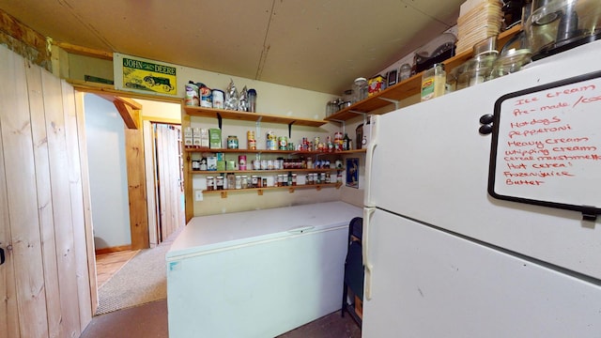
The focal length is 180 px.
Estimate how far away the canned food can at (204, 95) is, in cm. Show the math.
Edge pixels: (203, 83), (206, 107)
Real size ≈ 21.1 cm
Size in pixels = sqrt((206 - 203)^2 + (107 - 83)^2) = 24 px
Depth = focal length * real size / size in pixels = 180 * 21.1 / 24 = 158.3 cm
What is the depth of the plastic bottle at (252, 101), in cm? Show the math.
Edge pixels: (252, 88), (252, 112)
Real size ≈ 23.5 cm
Size in pixels = 112 - 88 = 24 px
Depth = focal length * real size / size in pixels = 180 * 23.5 / 24 = 176.2 cm
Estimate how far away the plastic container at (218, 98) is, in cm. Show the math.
Edge pixels: (218, 89), (218, 108)
Real size ≈ 17.2 cm
Size in pixels = 108 - 89 = 19 px
Depth = focal length * real size / size in pixels = 180 * 17.2 / 19 = 162.9 cm
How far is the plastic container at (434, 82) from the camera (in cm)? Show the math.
Edge pixels: (434, 64), (434, 97)
Real size ≈ 15.7 cm
Size in pixels = 97 - 64 = 33 px
Depth = focal length * real size / size in pixels = 180 * 15.7 / 33 = 85.6 cm
